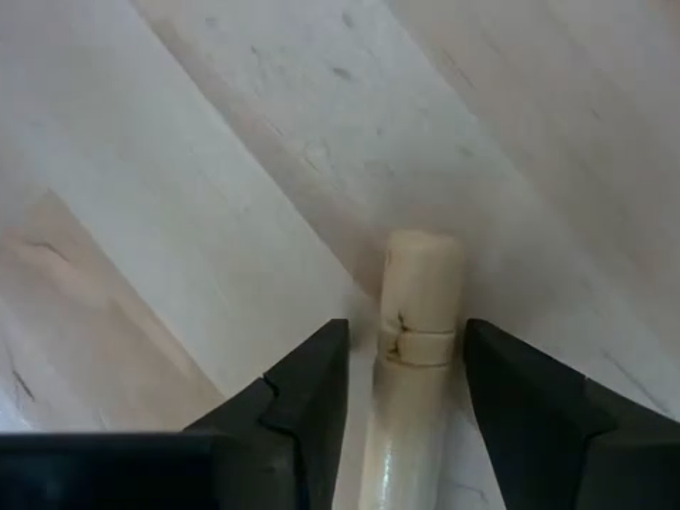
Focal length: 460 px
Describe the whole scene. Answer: Two black gripper fingers reach in from the bottom of the view, on either side of a pale, smooth rod with a ringed groove near its end. The rod rests on a light wooden surface whose boards run diagonally and have small dark marks in the grain.
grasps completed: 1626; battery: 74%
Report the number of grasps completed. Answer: 1626 grasps
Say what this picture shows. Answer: A pale, rod-like wooden-looking object lies on a light wood surface between two black gripper fingers.
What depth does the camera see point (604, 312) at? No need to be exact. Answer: about 4 inches
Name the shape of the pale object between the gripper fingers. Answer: A long cylinder
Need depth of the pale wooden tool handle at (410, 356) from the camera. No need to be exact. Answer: about 4 inches
